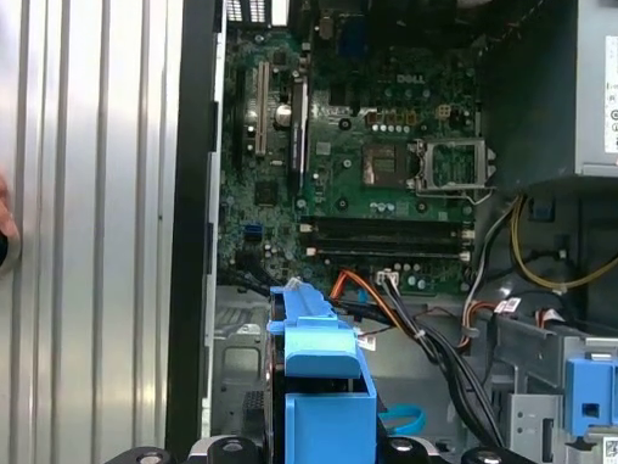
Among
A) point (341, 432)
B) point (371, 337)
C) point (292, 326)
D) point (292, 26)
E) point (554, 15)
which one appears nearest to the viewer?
point (341, 432)

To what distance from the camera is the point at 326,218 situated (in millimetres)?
446

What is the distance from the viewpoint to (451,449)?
0.472 m

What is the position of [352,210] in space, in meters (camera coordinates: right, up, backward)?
(0.040, 0.020, -0.457)

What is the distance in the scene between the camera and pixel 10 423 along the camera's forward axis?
0.446m

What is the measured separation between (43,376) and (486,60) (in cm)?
52.1

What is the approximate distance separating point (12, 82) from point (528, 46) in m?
0.470

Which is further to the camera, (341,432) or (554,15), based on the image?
(554,15)

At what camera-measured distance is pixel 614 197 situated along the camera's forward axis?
1.410 feet

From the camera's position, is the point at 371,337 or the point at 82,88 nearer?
the point at 371,337

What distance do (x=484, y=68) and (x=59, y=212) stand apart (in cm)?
43.3

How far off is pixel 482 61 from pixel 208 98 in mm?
297

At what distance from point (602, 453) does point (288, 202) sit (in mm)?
297

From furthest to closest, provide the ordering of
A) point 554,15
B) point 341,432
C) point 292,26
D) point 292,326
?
point 292,26 → point 554,15 → point 292,326 → point 341,432

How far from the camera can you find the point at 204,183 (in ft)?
0.958

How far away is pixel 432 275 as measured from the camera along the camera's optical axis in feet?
1.509

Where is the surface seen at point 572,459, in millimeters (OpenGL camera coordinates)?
(167, -145, -316)

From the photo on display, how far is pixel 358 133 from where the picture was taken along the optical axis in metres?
0.458

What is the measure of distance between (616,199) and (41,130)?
53.1cm

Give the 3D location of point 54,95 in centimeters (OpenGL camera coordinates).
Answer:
(-25.1, 13.4, -45.6)

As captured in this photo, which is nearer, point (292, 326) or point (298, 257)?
point (292, 326)

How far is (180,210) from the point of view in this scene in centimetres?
28.9

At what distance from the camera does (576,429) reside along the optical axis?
1.014ft
